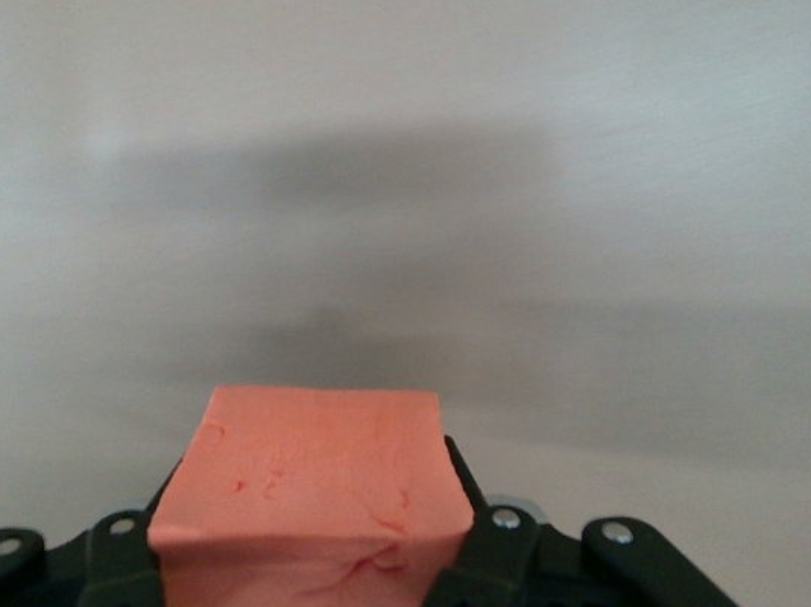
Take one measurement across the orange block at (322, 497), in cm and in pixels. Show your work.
Actual size ≈ 6.0 cm
Edges: (163, 497), (465, 497)
Size in pixels = 465 - 163 = 302 px
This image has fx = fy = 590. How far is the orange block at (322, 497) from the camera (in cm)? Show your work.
Distance from the camera = focal length · actual size / size in pixels = 590 · 6.0 / 302 = 11.7 cm
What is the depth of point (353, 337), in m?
0.267
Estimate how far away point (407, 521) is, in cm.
10.6
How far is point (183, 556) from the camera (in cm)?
10.3
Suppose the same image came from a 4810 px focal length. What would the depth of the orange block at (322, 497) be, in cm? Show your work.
Distance from the camera = focal length · actual size / size in pixels = 4810 · 6.0 / 302 = 95.6 cm
